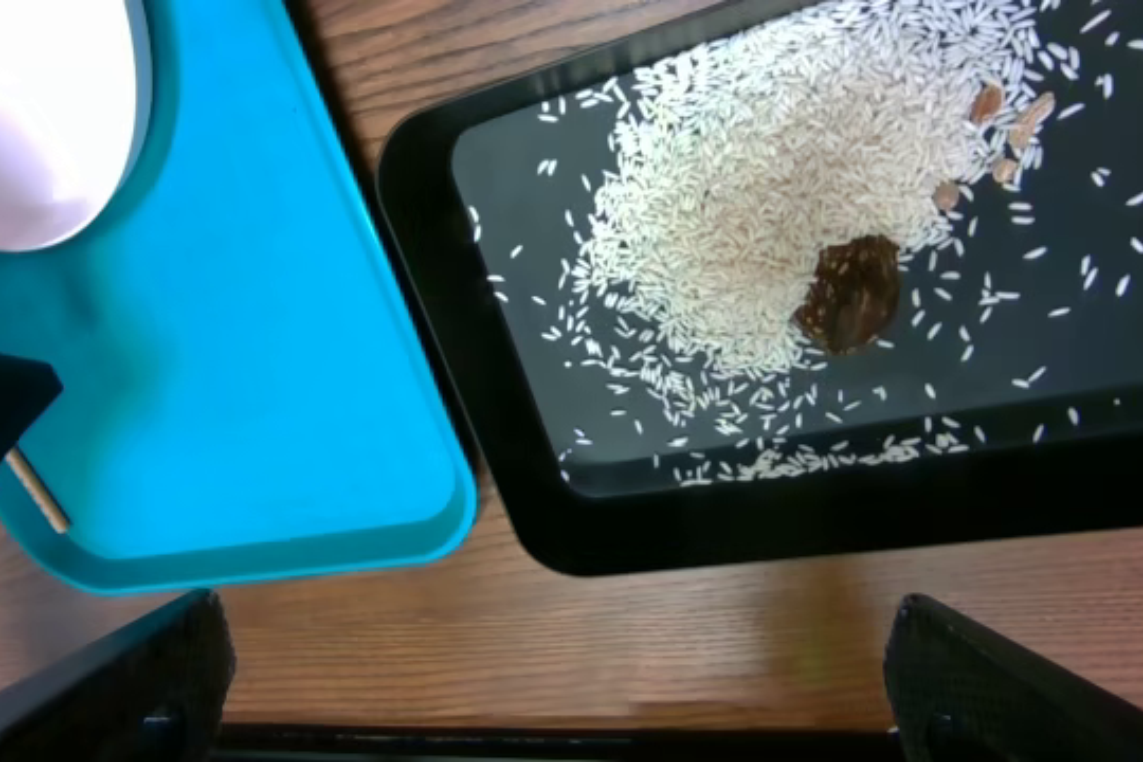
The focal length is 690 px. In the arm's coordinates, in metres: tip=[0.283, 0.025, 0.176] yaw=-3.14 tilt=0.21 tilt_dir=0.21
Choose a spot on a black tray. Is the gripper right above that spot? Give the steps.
Black tray: pixel (614, 521)
Going straight down, the gripper lands at: (660, 255)
Offset right in the image ≈ -0.011 m
Offset up in the image ≈ -0.118 m
Image right, in the arm's axes = (cos(yaw), sin(yaw)) = (cos(-3.14), sin(-3.14)) = (-1.000, -0.002)
Image up, in the arm's axes = (-sin(yaw), cos(yaw)) = (0.002, -1.000)
Move = offset right * image right + offset up * image up = -0.011 * (-1.000, -0.002) + (-0.118) * (0.002, -1.000) = (0.011, 0.118) m
Goal = tip + move = (0.283, 0.025) + (0.011, 0.118) = (0.294, 0.143) m
Distance to move = sqrt(0.011^2 + 0.118^2) = 0.119 m
Lined up (within 0.02 m)? 0.119 >= 0.02, so no
